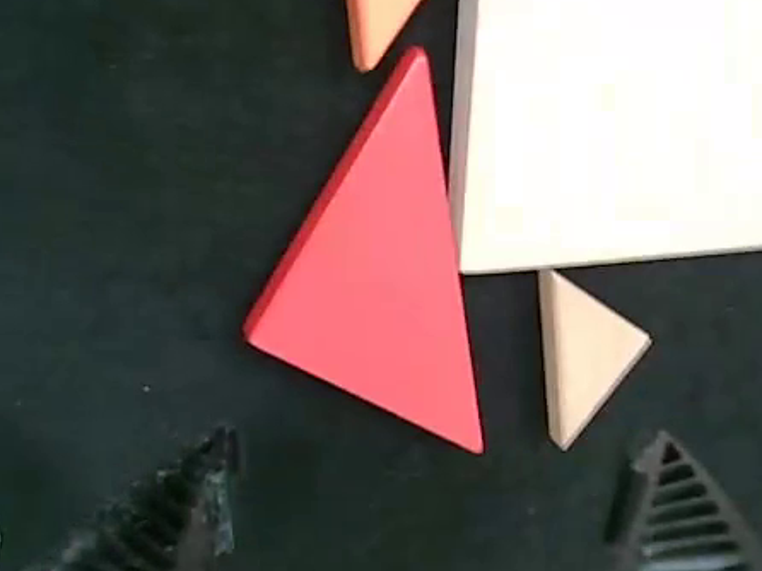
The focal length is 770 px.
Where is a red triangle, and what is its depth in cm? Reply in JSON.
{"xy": [383, 281], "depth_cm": 16.8}
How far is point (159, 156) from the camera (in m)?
0.153
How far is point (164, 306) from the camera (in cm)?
16.7
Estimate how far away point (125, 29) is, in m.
0.143
